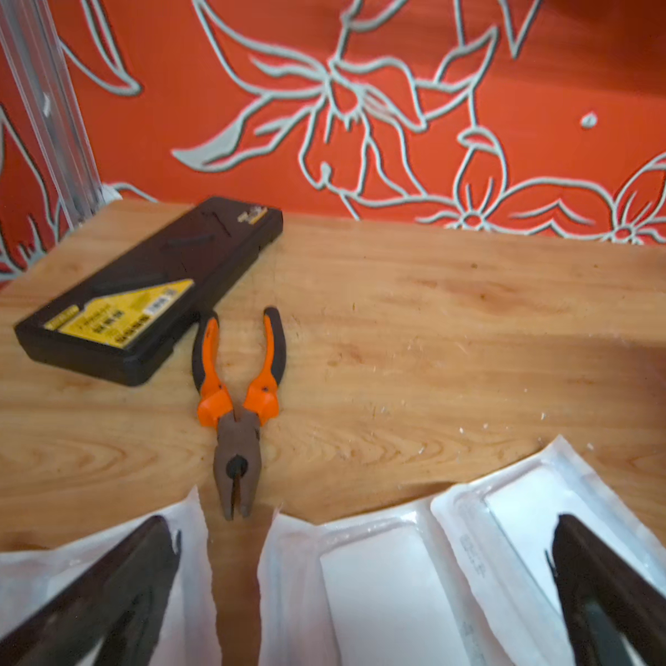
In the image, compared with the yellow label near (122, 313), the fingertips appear lower.
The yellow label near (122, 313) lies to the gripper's left.
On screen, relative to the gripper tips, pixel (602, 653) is lower.
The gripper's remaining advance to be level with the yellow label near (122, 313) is 17 centimeters.
